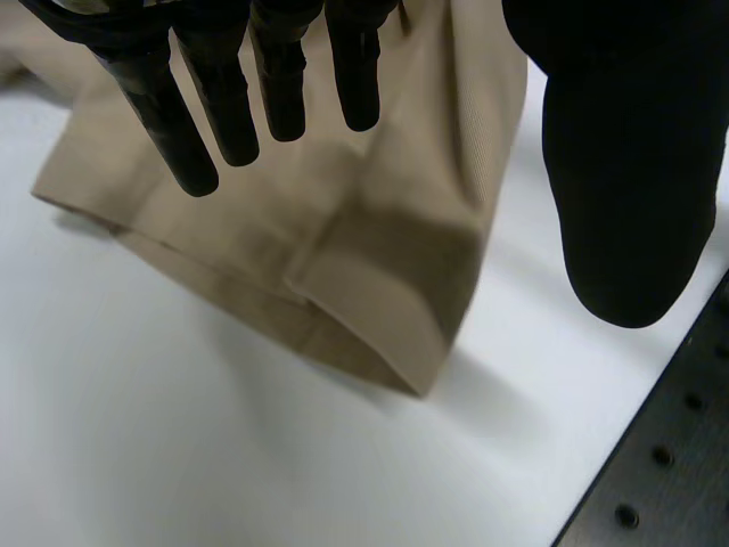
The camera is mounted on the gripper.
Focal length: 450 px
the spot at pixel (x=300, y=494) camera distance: 232 mm
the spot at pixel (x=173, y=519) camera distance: 228 mm
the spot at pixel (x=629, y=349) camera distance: 265 mm
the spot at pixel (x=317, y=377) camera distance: 259 mm
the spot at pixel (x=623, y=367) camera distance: 260 mm
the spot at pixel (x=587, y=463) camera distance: 238 mm
